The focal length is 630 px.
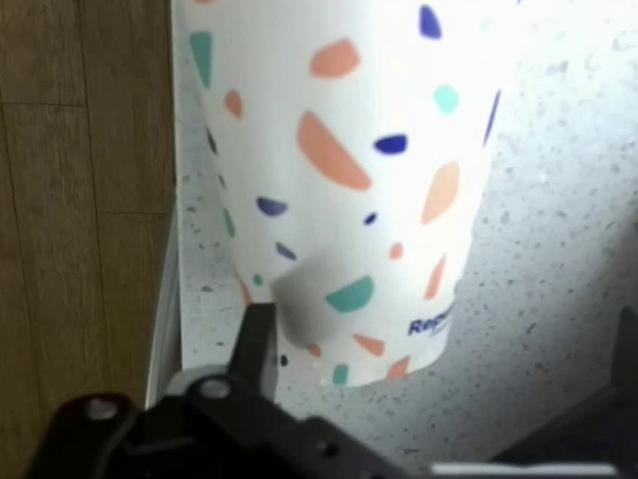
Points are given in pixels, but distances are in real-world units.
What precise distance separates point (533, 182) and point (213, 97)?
0.123 metres

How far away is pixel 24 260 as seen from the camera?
1.171 m

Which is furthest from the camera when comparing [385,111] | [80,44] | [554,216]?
[80,44]

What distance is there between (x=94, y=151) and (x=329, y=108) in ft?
3.539

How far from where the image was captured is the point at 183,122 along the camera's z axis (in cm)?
19.5

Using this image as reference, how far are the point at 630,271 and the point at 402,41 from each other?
15.7cm

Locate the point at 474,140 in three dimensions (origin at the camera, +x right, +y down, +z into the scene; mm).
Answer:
(34, -21, 135)

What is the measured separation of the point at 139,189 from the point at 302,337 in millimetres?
1036

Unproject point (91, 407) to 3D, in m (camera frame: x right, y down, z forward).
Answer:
(-0.038, 0.028, 0.105)

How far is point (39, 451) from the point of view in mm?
97

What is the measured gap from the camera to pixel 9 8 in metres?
1.028

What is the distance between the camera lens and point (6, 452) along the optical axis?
130.5cm

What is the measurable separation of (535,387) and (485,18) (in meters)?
0.166

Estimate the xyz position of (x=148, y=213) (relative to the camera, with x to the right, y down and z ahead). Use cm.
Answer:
(-31.3, -4.7, 116.0)

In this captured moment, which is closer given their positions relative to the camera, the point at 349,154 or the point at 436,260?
the point at 349,154

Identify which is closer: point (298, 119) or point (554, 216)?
point (298, 119)

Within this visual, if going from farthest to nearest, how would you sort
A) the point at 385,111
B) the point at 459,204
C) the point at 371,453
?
the point at 459,204 > the point at 385,111 > the point at 371,453

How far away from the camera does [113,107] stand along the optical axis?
1.092 meters

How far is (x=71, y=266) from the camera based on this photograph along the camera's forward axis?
118.2cm

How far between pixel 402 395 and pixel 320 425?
0.147 m

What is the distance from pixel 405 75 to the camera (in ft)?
0.385

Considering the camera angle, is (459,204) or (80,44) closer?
(459,204)

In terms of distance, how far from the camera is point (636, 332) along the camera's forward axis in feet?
0.482
